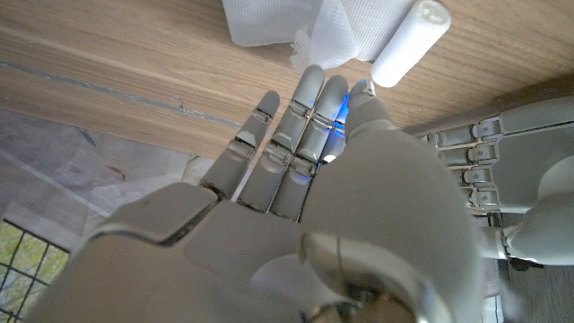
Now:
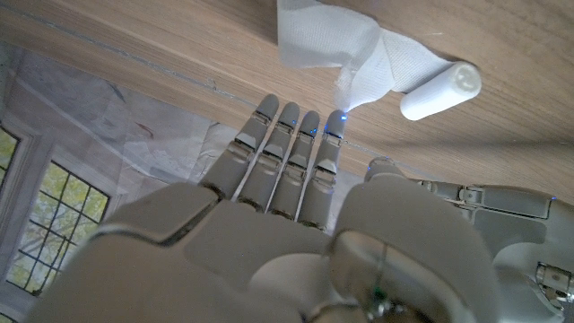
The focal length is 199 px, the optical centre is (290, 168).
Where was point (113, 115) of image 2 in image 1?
[81, 161]
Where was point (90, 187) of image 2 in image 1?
[48, 245]
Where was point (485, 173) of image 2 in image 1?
hidden
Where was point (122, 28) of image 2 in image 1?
[73, 48]
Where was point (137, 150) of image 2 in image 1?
[107, 195]
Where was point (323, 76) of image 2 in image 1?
[286, 62]
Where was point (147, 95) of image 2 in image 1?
[120, 137]
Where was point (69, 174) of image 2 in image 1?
[24, 233]
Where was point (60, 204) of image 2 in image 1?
[10, 270]
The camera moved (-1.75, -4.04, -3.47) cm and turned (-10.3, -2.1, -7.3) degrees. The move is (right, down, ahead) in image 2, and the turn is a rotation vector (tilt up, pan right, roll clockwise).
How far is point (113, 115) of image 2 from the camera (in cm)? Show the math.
Same point in image 1: (81, 161)
Lens distortion: small
Corrected for the turn = (81, 161) rotated by (10.3, 2.1, 7.3) degrees = (94, 99)
Disparity in x = 94 − 113 = -19 px
Pixels from centre = 94 − 290 = -196 px
Depth = (focal length × move right − pixels from centre × move ahead) / disparity = (199 × (-1.75) − (-196) × (-3.47)) / (-19) = (-348.25 − 680.12) / (-19) = -1028.37 / (-19) = 54.1 cm
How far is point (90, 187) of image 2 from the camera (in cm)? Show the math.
Same point in image 1: (48, 245)
Lens distortion: small
Corrected for the turn = (48, 245) rotated by (10.3, 2.1, 7.3) degrees = (69, 176)
Disparity in x = 69 − 90 = -21 px
Pixels from centre = 69 − 290 = -221 px
Depth = (focal length × move right − pixels from centre × move ahead) / disparity = (199 × (-1.75) − (-221) × (-3.47)) / (-21) = (-348.25 − 766.87) / (-21) = -1115.12 / (-21) = 53.1 cm
